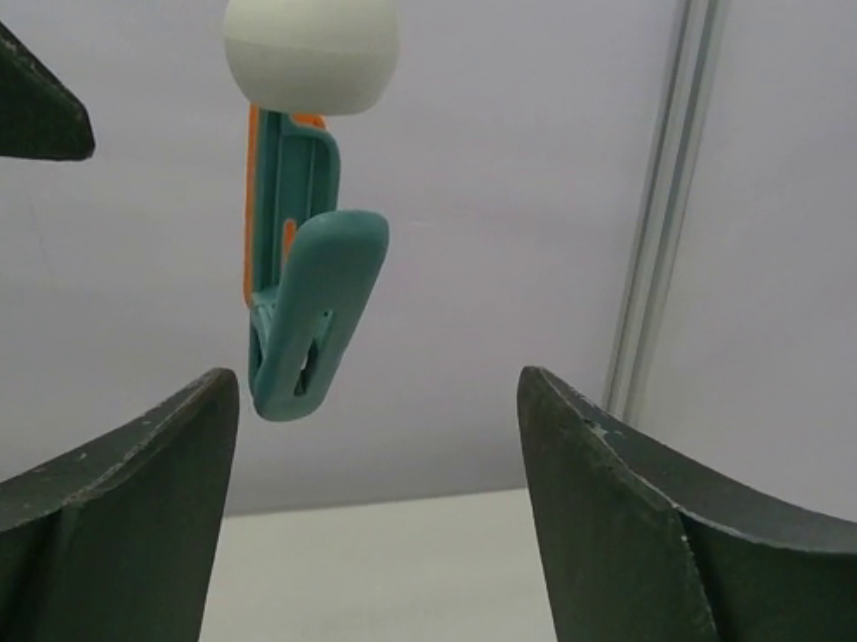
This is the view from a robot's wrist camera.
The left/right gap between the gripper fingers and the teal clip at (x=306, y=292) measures 11 millimetres left.
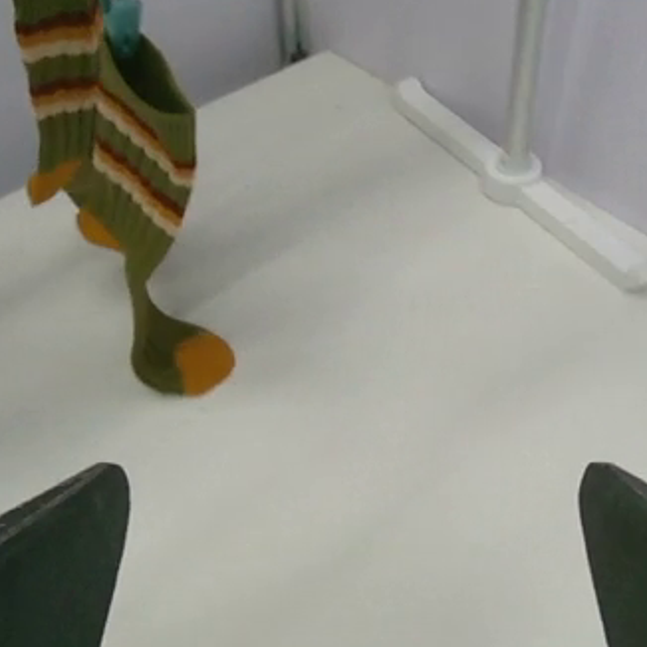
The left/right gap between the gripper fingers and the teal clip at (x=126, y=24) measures 130 millimetres left.
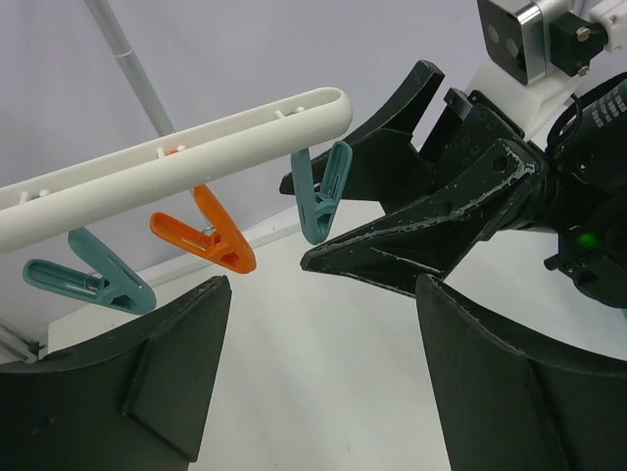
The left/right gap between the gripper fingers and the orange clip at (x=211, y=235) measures 53 millimetres left.
